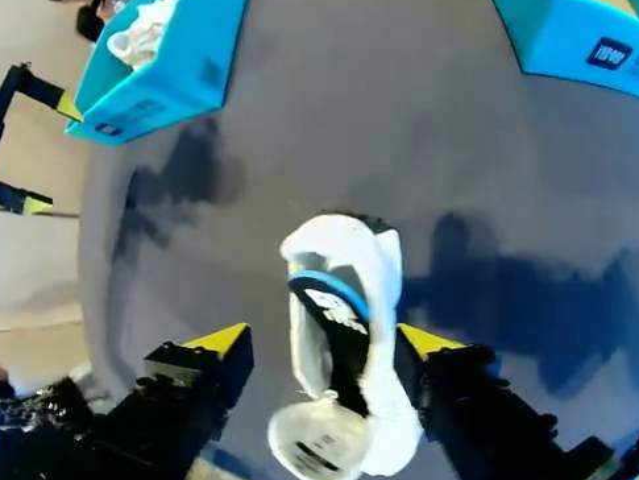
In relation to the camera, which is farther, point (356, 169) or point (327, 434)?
point (356, 169)

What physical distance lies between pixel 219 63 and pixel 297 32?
0.125m

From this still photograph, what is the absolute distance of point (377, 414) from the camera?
17.9 cm

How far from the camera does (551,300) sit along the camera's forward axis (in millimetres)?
211

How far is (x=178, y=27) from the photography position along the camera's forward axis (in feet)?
0.807

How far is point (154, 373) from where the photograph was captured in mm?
73

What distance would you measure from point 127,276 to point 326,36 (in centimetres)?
55.2

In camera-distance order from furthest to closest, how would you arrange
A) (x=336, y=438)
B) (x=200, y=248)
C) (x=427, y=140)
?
(x=200, y=248), (x=427, y=140), (x=336, y=438)

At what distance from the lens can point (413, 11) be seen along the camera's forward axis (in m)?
0.258

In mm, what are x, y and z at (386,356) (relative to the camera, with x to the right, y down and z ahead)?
(48, 86, 186)

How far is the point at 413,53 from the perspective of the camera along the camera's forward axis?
263 millimetres

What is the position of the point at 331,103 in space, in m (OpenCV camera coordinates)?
(0.014, -0.162, 0.301)

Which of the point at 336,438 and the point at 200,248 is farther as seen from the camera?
the point at 200,248

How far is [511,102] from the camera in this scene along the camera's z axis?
0.732 ft

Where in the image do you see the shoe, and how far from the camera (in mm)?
(339,298), 192 mm

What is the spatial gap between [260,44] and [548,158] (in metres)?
0.423

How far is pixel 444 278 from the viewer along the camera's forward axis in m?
0.257

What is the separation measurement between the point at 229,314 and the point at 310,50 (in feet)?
1.227
